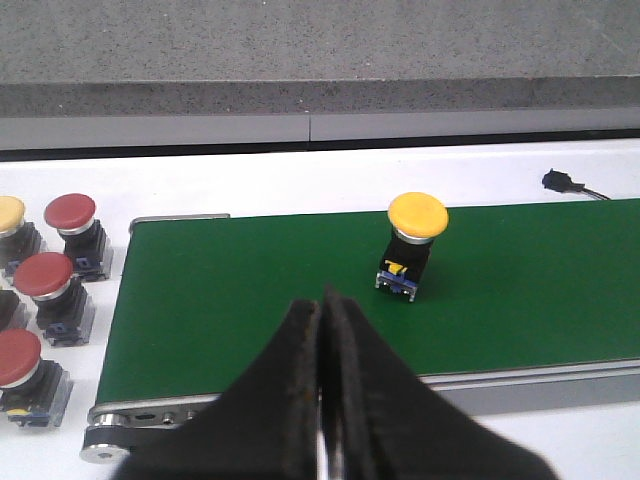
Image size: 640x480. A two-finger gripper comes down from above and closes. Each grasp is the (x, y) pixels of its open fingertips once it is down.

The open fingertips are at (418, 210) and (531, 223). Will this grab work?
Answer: No

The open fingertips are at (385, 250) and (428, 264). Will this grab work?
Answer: No

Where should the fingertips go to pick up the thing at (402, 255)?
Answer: [[367, 231], [454, 254]]

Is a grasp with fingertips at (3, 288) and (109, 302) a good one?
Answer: Yes

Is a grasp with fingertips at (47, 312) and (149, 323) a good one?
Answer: No

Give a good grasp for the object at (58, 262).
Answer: [[13, 317], [96, 275]]

